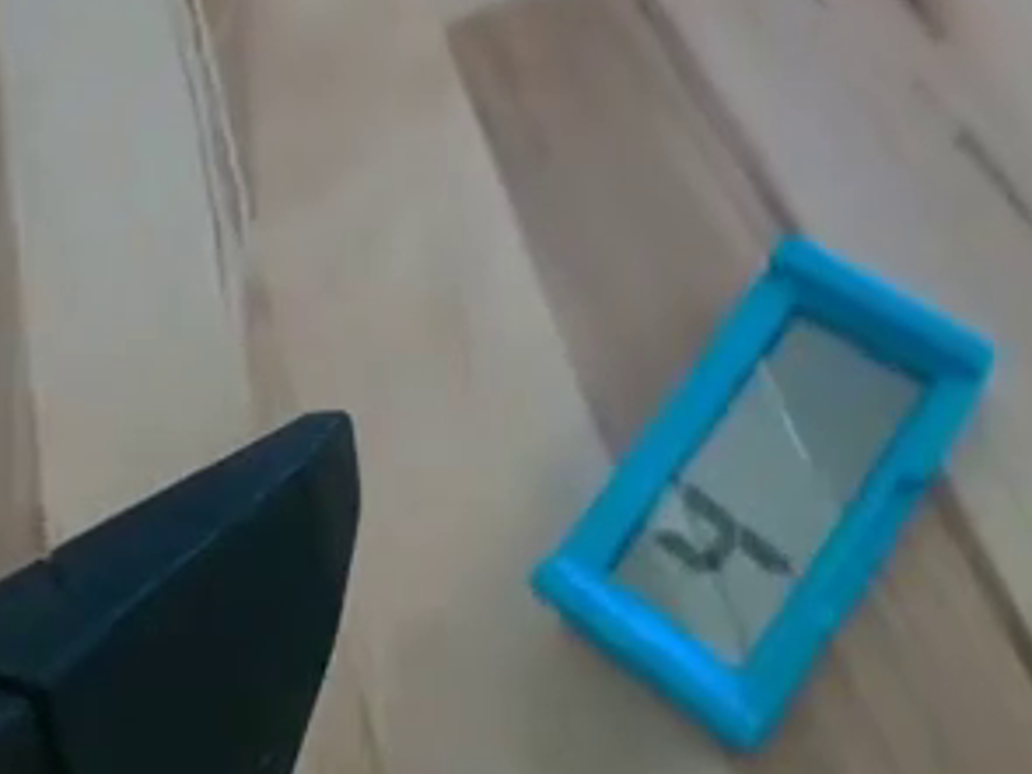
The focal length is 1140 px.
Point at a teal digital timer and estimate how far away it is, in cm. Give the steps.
Location: (736, 534)
Edge pixels: (637, 672), (916, 299)
Size in the image = sqrt((916 - 637)**2 + (672 - 299)**2) = 466 px
Physical size ~ 6.4 cm
Distance = focal length * physical size / size in the image = 1140 * 6.4 / 466 = 15.7 cm
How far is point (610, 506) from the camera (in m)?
0.158
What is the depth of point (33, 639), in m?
0.063
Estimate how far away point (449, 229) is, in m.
0.198
